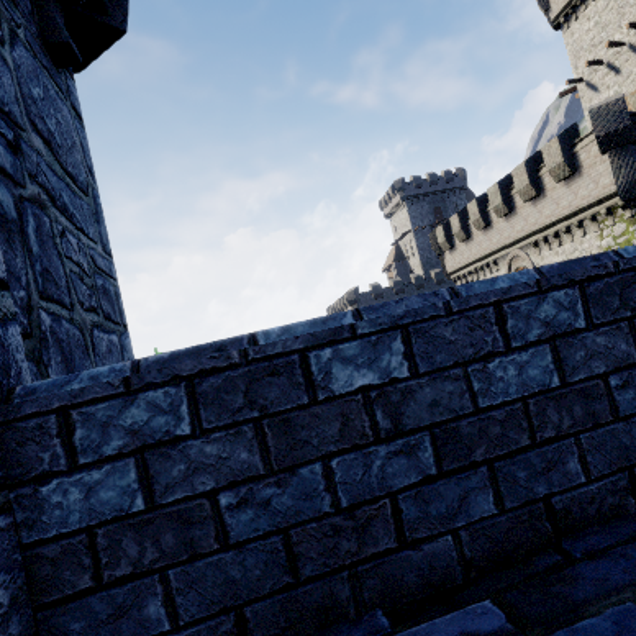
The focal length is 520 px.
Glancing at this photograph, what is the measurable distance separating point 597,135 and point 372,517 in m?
22.2

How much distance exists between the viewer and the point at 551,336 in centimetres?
195

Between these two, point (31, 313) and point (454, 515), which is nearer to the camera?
point (454, 515)

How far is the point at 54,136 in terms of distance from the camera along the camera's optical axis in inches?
153

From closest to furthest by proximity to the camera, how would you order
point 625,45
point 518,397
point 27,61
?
point 518,397 < point 27,61 < point 625,45

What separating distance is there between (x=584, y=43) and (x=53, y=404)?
42407mm

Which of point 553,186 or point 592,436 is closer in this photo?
point 592,436

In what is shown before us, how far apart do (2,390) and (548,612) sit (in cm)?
181

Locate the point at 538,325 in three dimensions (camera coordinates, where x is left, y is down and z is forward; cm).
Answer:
(-87, 3, 195)

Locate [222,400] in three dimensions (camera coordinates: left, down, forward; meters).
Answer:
(0.30, 0.28, 1.80)

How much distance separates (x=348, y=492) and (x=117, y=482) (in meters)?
0.74

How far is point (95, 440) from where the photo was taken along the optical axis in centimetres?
175

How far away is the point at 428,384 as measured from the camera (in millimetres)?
1884

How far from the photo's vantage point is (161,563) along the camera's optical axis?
1.74 meters

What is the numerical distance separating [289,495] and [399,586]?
0.50 metres

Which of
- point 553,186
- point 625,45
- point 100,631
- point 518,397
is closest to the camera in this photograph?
point 100,631

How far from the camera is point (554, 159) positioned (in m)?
22.5

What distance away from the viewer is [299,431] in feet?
5.97

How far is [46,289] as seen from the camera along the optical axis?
303 cm

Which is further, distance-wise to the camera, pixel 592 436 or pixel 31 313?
pixel 31 313

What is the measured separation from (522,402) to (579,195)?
23.8 metres

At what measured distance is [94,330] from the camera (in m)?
3.75

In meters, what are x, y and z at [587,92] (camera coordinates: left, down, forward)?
(-19.28, -15.99, 34.84)
